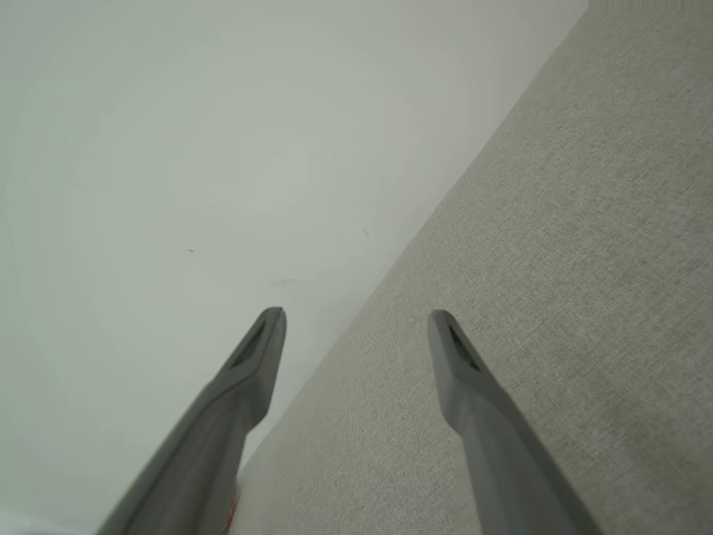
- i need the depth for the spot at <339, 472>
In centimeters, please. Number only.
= 28.1
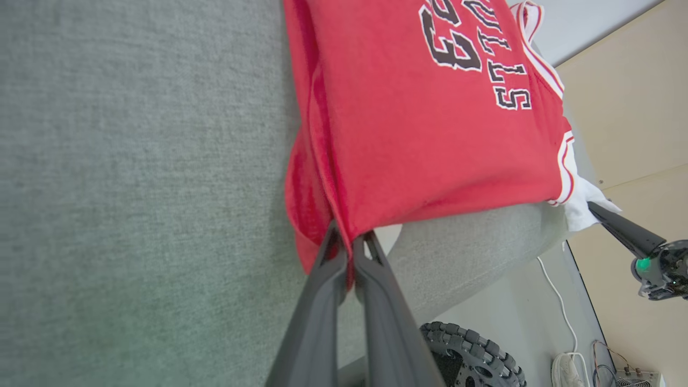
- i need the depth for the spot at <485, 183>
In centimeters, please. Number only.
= 17.1
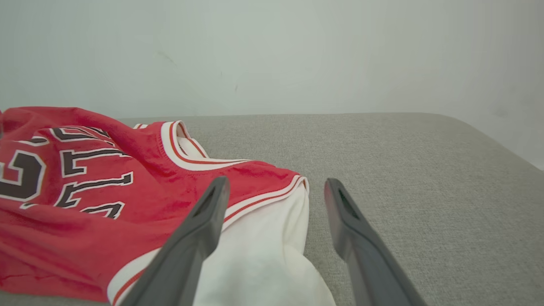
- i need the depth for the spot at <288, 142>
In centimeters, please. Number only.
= 31.9
